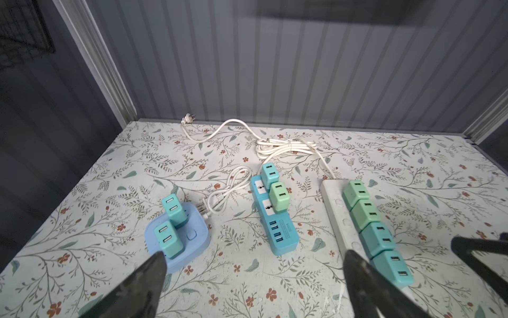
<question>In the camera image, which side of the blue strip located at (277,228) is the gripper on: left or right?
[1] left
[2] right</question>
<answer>1</answer>
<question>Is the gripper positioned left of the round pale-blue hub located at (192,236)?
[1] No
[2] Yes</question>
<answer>1</answer>
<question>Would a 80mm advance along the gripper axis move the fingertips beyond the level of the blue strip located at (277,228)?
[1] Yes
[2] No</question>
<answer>2</answer>
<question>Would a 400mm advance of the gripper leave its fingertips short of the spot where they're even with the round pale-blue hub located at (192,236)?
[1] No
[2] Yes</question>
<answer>1</answer>
